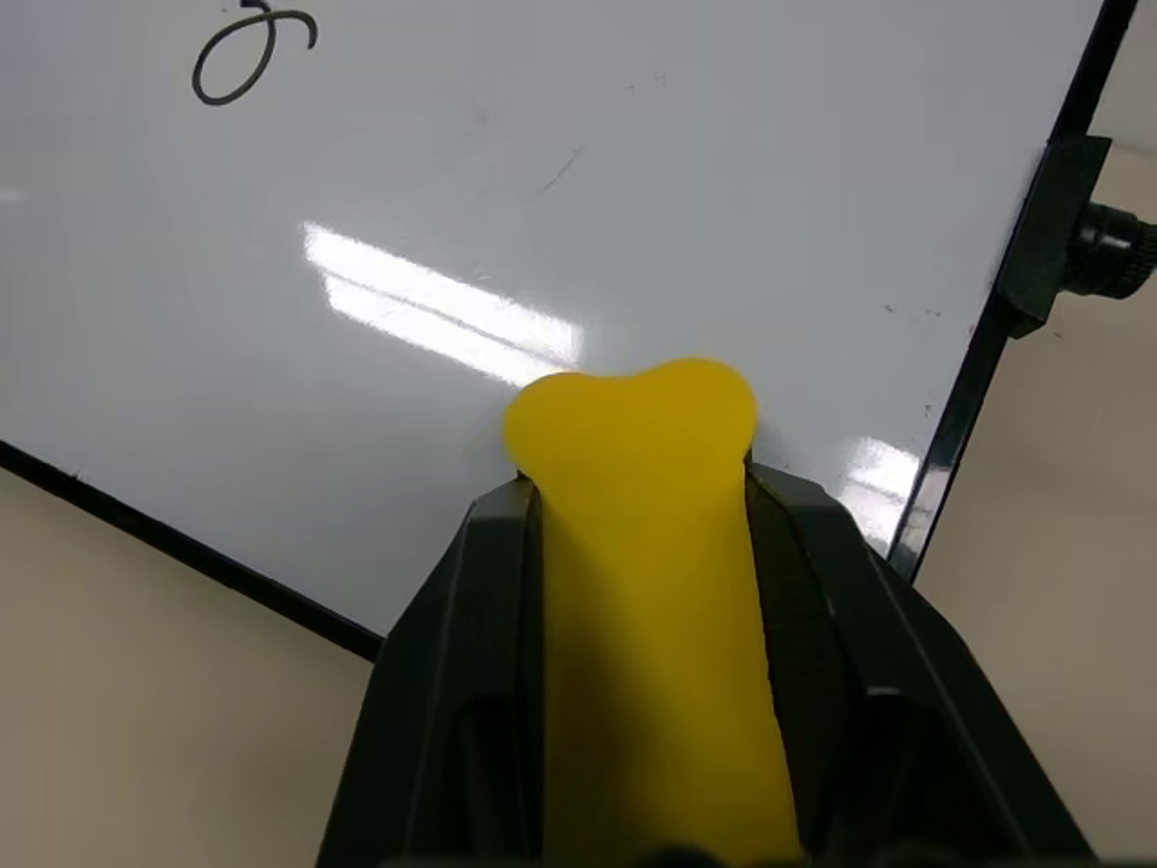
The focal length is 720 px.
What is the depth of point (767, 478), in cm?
9.4
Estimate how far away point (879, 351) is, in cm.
10.9
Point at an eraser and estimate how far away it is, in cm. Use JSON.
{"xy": [648, 545], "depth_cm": 9.4}
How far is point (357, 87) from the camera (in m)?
0.128
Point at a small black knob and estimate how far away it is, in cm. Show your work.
Position in the image: (1107, 234)
Endpoints: (1100, 295), (1124, 212)
Apparent size = sqrt((1124 - 1100)^2 + (295 - 212)^2) = 86 px
Physical size: about 1.2 cm
Depth = focal length * physical size / apparent size = 720 * 1.2 / 86 = 10.0 cm
